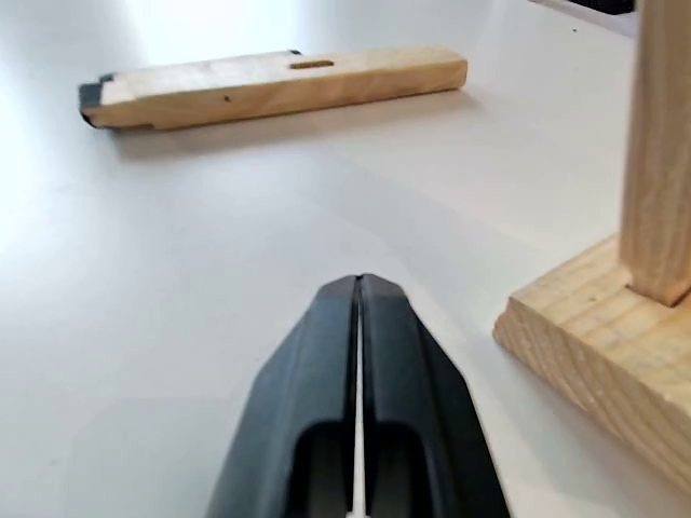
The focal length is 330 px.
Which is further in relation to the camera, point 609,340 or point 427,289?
point 427,289

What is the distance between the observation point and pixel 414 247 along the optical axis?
15.2cm

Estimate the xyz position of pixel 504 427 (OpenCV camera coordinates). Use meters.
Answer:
(0.049, 0.049, 0.105)

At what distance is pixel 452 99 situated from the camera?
0.245 m

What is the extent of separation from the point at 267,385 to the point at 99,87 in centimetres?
22.5

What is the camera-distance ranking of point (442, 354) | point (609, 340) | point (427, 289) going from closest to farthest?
point (442, 354), point (609, 340), point (427, 289)

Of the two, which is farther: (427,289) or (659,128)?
(427,289)

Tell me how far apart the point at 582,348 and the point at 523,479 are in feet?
0.140

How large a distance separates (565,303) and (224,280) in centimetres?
12.4

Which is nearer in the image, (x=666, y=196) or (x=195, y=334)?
(x=666, y=196)

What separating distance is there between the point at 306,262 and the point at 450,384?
0.092 m

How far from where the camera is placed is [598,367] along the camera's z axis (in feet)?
0.314

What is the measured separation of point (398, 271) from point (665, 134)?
9.2 cm

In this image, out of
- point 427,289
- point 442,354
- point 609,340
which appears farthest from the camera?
point 427,289

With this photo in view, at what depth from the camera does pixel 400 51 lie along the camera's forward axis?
9.41 inches

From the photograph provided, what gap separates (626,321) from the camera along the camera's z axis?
100mm

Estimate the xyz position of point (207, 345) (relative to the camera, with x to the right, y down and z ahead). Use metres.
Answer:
(-0.051, 0.026, 0.117)

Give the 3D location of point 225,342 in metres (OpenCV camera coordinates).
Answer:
(-0.045, 0.025, 0.118)

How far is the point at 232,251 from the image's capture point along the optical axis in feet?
0.470

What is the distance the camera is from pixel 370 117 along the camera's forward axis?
0.223 metres

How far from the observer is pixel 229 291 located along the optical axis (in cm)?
13.1

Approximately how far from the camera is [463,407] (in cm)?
6.0

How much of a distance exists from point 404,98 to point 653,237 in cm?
19.7
